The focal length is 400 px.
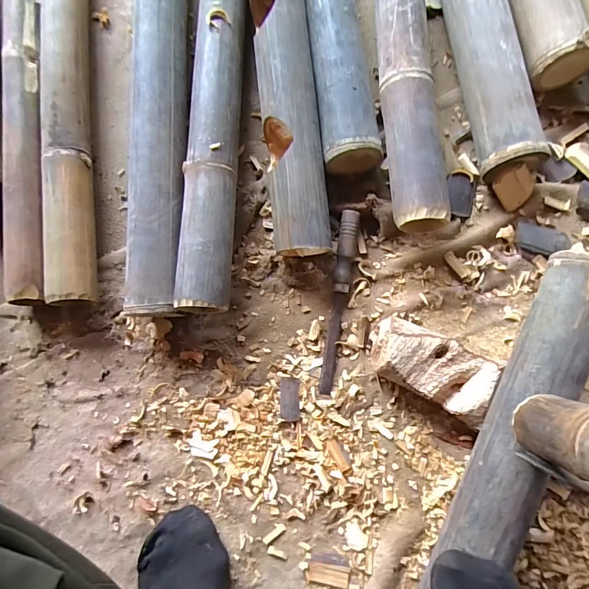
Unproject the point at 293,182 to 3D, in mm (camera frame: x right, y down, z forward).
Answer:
(-1, -135, 480)

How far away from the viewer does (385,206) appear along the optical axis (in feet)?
1.688

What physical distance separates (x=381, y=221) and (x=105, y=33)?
514mm

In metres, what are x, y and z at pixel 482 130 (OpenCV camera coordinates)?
(0.236, -0.206, 0.497)

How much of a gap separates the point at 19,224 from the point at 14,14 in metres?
0.309

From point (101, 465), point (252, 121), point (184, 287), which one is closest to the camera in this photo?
point (184, 287)

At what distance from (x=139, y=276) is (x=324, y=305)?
23.4 cm

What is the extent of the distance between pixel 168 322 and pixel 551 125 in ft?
1.914

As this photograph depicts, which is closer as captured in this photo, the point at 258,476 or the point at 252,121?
the point at 258,476

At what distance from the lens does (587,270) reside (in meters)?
0.388

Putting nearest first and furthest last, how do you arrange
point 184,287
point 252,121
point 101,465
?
1. point 184,287
2. point 101,465
3. point 252,121

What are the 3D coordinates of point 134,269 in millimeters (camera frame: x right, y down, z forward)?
(-196, -31, 484)

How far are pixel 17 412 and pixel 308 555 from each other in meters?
0.419

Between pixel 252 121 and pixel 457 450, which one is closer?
pixel 457 450

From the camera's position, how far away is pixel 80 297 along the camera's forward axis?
0.495 meters

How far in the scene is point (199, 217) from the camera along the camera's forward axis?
473 mm

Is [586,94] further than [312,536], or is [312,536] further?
[586,94]

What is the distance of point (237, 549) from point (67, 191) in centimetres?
50.1

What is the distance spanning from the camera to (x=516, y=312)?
0.505 meters

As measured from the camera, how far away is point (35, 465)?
1.689 ft

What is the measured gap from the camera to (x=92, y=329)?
539mm

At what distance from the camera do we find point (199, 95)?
50.7cm

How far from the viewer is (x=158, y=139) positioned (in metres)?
0.504
